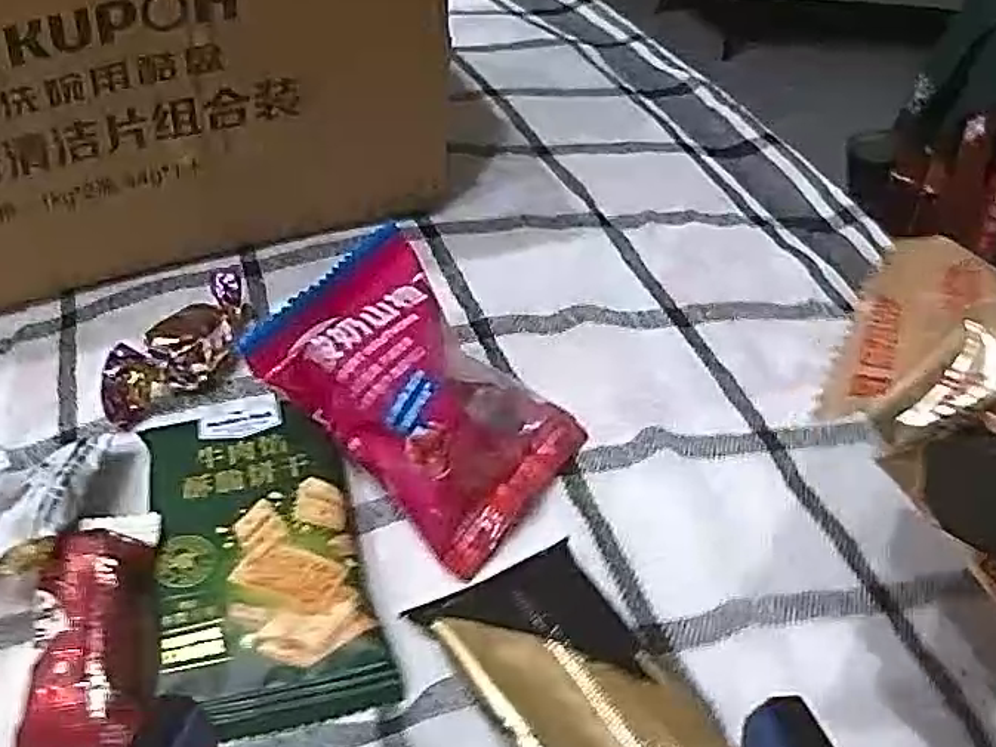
Which horizontal direction in the frame leads the cardboard box seen at (15,52) to the green cracker bag seen at (270,633)?
Right.
Relative to the green cracker bag seen at (270,633), is the red packet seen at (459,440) up or down in the image?
Up.
To bring the red packet to the cardboard box seen at (15,52), is the motion to the right or to the left in the image?
Left.
To be placed on the red packet, does the cardboard box seen at (15,52) have to go down or up in the frame?
Down.
Is the green cracker bag seen at (270,633) broader than 7 centimetres?
No.
